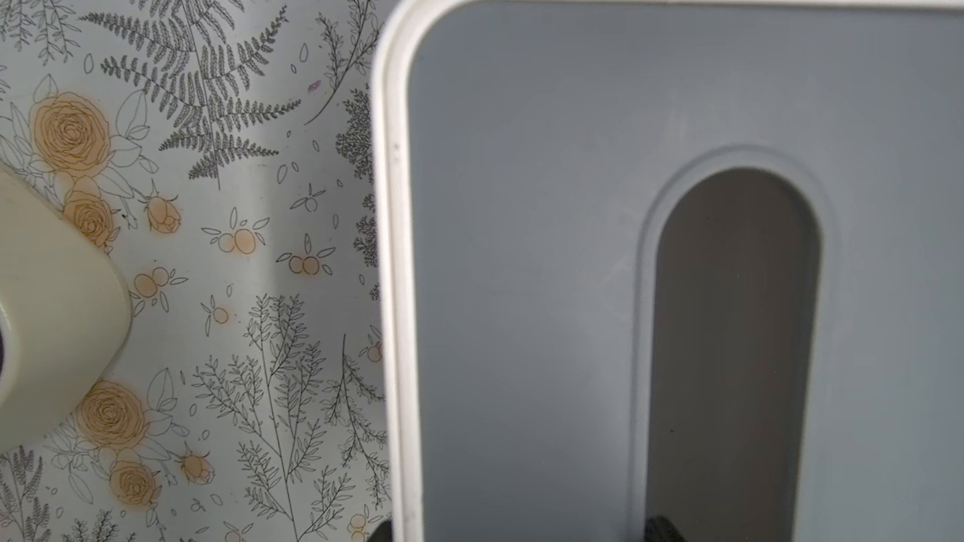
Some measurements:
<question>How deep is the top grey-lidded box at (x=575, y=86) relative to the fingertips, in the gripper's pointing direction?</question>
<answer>Estimated 0.013 m.</answer>
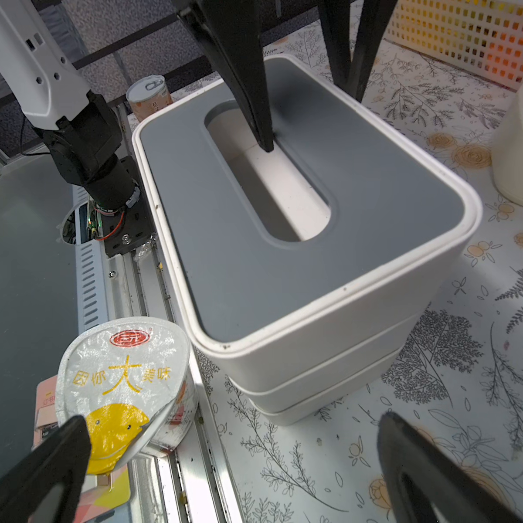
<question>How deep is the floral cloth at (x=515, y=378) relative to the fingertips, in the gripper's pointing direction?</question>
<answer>Estimated 0.104 m.</answer>
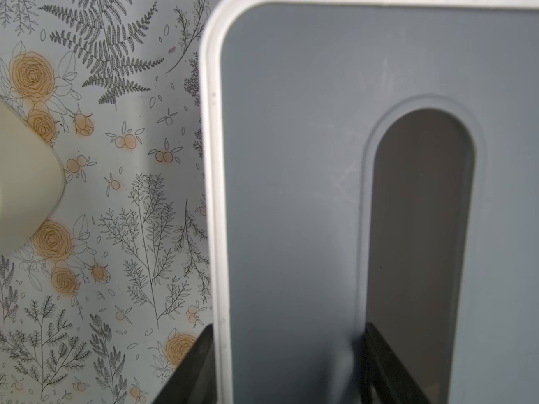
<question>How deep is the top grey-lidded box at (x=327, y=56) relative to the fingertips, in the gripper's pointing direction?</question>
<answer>Estimated 0.014 m.</answer>
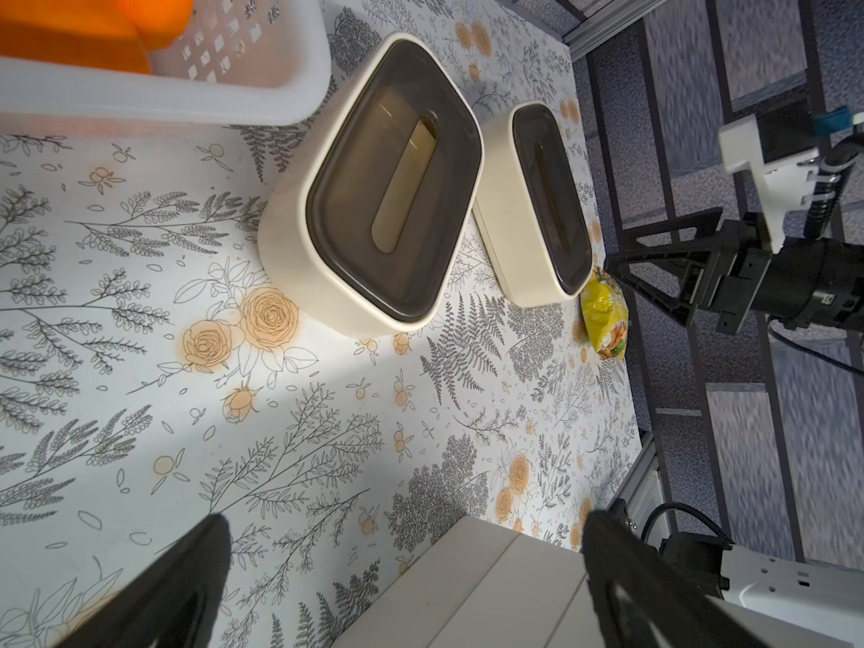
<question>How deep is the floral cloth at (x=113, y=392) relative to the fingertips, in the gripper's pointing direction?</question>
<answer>Estimated 0.088 m.</answer>
